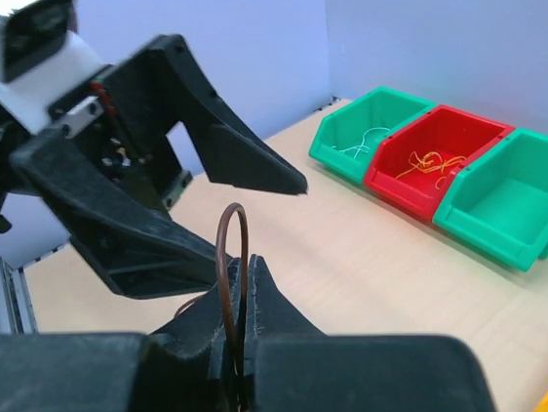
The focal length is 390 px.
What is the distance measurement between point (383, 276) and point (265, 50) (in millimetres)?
495

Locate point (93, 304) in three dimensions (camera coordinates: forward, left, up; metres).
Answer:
(0.528, 0.254, -0.138)

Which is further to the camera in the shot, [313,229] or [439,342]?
[313,229]

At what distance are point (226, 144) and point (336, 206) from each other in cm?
38.8

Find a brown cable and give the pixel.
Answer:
[223, 257]

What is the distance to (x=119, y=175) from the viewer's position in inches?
8.72

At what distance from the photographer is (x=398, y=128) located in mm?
593

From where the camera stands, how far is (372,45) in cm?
70.3

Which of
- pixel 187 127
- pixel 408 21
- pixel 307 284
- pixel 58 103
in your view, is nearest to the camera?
pixel 58 103

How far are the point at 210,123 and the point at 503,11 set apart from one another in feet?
1.570

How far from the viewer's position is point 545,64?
1.643ft

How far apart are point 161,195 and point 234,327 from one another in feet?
0.605

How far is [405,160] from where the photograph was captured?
0.615 metres

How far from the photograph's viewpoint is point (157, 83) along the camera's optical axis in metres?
0.227

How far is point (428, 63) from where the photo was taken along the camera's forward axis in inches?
24.90

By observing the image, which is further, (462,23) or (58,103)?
(462,23)

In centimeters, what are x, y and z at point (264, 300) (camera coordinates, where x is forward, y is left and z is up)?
(9.8, 0.2, -2.4)

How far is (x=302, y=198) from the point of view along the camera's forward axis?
0.630 metres
